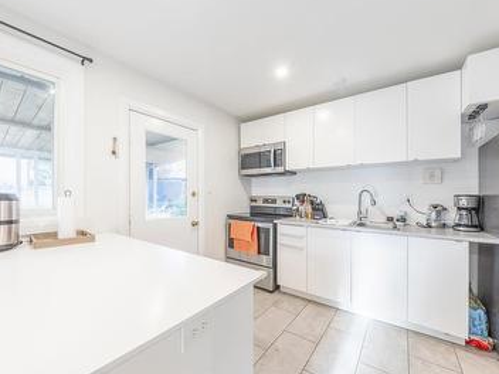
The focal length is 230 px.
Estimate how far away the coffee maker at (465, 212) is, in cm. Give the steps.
Edge pixels: (467, 194), (467, 231)
Real size ≈ 30.9 cm
Apparent size = 231 − 194 = 37 px
Depth = focal length × real size ÷ apparent size = 230 × 30.9 ÷ 37 = 192.1 cm
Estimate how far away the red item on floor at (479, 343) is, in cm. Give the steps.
Edge pixels: (465, 341), (494, 345)
Real size ≈ 20.8 cm
Apparent size = √((494 − 465)² + (345 − 341)²) = 29 px
Depth = focal length × real size ÷ apparent size = 230 × 20.8 ÷ 29 = 165.0 cm
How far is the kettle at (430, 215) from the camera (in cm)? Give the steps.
Edge pixels: (406, 203), (447, 211)
Real size ≈ 39.4 cm
Apparent size = √((447 − 406)² + (211 − 203)²) = 42 px
Depth = focal length × real size ÷ apparent size = 230 × 39.4 ÷ 42 = 215.8 cm
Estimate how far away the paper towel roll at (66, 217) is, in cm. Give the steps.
Edge pixels: (66, 189), (66, 239)
Real size ≈ 30.8 cm
Apparent size = 239 − 189 = 50 px
Depth = focal length × real size ÷ apparent size = 230 × 30.8 ÷ 50 = 141.7 cm
